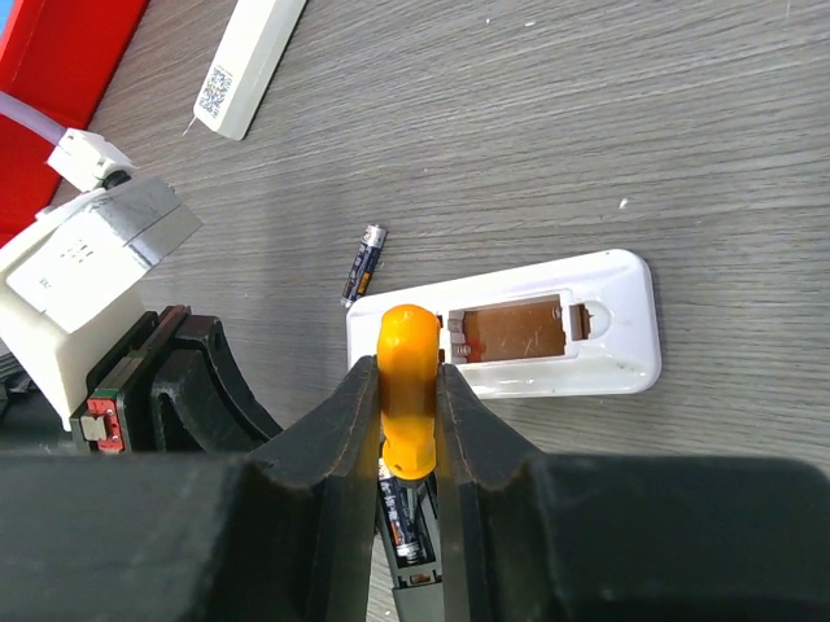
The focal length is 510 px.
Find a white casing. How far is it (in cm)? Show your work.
Location: (261, 26)
Opposite edges: (219, 47), (272, 72)
Size in the image = √((272 - 219)² + (72 - 47)²) = 59 px
Actual size ≈ 3.6 cm
Distance = focal length × actual size / size in the image = 510 × 3.6 / 59 = 31.1 cm
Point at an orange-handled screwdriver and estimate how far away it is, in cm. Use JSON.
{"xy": [407, 342], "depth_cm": 12.1}
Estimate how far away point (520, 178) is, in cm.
21.0
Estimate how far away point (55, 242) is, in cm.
13.9
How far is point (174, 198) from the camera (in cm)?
16.5
